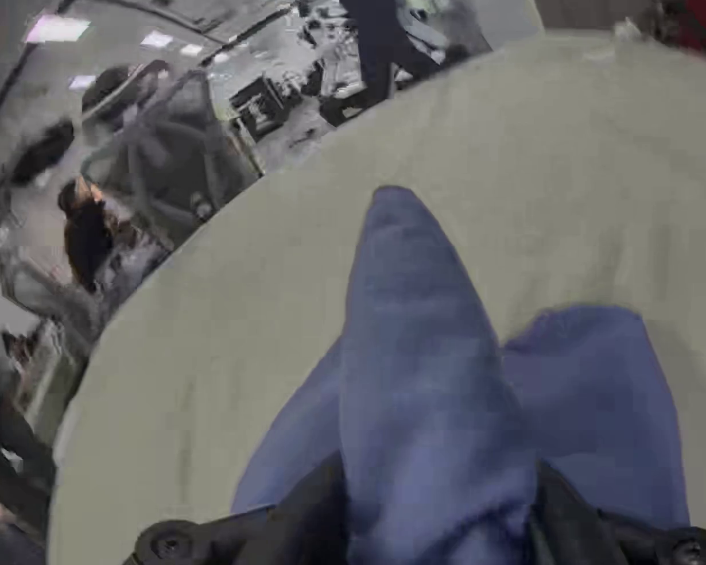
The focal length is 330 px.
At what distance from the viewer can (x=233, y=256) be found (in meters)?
0.571

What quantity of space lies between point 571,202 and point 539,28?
1.047 metres

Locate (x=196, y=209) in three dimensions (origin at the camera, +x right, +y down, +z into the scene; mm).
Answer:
(-574, -256, 1099)

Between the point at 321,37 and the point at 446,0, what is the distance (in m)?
1.344

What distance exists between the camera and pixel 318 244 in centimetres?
39.7

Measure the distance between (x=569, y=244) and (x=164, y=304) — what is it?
2.518 ft

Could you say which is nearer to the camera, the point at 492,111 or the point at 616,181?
the point at 616,181

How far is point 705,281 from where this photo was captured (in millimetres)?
111

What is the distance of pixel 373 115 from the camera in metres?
0.763

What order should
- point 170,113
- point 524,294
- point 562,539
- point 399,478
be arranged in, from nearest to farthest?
point 562,539 → point 399,478 → point 524,294 → point 170,113

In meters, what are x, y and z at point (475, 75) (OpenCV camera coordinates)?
(0.256, -0.484, 0.619)

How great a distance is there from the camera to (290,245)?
446mm

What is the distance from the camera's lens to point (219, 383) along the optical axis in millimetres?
322

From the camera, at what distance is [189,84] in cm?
85.7

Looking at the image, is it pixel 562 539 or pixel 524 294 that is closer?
pixel 562 539

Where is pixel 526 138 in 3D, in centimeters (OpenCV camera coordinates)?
(19.2, -17.1, 31.6)

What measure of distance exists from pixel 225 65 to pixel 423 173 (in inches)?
295.58

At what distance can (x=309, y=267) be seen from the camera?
370mm

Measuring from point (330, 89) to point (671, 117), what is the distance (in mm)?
3740

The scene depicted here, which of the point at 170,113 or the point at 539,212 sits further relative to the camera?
the point at 170,113

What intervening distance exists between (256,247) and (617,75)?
0.645 metres

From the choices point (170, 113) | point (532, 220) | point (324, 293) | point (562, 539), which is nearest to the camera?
point (562, 539)

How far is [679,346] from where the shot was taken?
10.5cm
